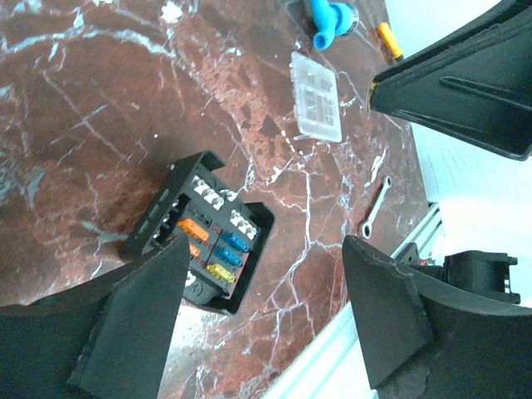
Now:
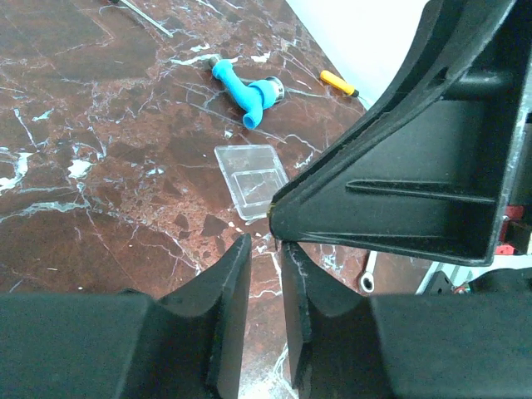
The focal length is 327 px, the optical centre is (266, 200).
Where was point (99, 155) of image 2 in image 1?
[190, 9]
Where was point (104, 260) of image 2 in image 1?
[179, 118]
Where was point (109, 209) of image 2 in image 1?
[191, 69]
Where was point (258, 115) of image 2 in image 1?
[330, 37]
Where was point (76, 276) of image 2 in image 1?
[155, 122]
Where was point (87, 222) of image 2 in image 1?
[170, 73]
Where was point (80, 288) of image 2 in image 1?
[155, 136]
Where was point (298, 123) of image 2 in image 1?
[351, 63]
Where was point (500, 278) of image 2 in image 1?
[473, 256]
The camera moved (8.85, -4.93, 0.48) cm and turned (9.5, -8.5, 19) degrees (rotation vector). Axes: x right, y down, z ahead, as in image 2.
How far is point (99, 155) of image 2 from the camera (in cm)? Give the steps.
In image 1: (190, 9)
Lens distortion: small
Corrected for the turn = (190, 9) rotated by (-9.5, 8.5, -19) degrees = (199, 103)
Parallax in x = 199 - 99 = 100 px
Pixels from centre = 199 - 266 = -67 px
Depth = (focal length · move right - pixels from centre · move ahead) / parallax = (327 · 8.85 - (-67) · 0.48) / 100 = (2893.95 - (-32.16)) / 100 = 2926.11 / 100 = 29.3 cm
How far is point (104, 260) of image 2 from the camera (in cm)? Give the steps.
In image 1: (179, 118)
Lens distortion: small
Corrected for the turn = (179, 118) rotated by (-9.5, 8.5, -19) degrees = (218, 198)
Parallax in x = 218 - 104 = 114 px
Pixels from centre = 218 - 266 = -48 px
Depth = (focal length · move right - pixels from centre · move ahead) / parallax = (327 · 8.85 - (-48) · 0.48) / 114 = (2893.95 - (-23.04)) / 114 = 2916.99 / 114 = 25.6 cm
